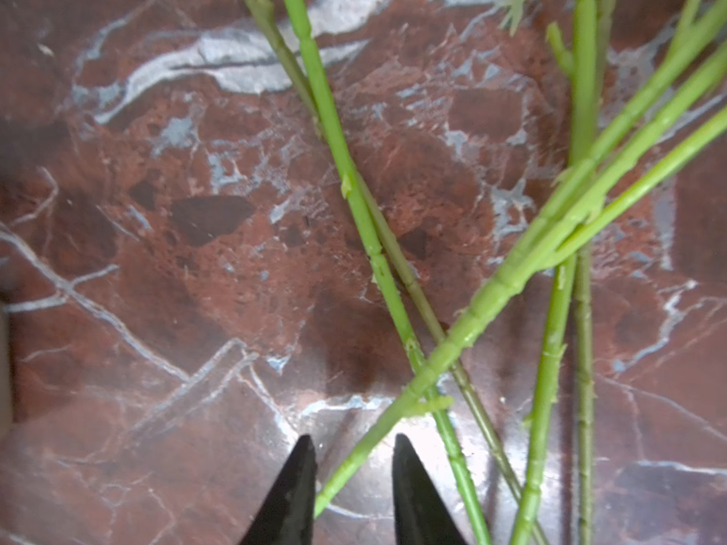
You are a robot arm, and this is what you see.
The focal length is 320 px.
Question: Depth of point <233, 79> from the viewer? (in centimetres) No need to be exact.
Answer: About 9 centimetres.

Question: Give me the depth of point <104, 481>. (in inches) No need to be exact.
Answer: About 5 inches.

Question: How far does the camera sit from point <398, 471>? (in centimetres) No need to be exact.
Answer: About 8 centimetres.

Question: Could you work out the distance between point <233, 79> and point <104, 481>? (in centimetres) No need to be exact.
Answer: About 15 centimetres.

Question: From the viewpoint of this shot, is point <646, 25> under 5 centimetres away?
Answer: No.

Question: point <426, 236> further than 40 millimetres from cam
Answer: Yes.

